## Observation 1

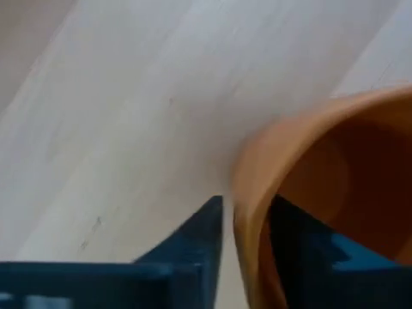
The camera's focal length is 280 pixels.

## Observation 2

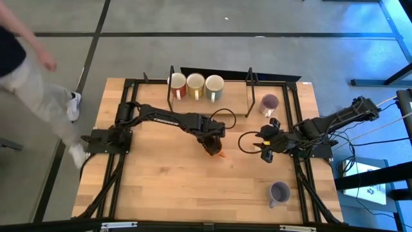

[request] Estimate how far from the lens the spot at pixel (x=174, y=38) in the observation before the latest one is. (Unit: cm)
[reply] 15.6
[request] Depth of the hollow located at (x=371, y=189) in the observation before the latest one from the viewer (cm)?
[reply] 15.1
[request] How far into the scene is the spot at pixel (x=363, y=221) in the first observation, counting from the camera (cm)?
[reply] 15.0
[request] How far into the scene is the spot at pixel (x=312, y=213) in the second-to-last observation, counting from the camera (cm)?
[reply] 16.4
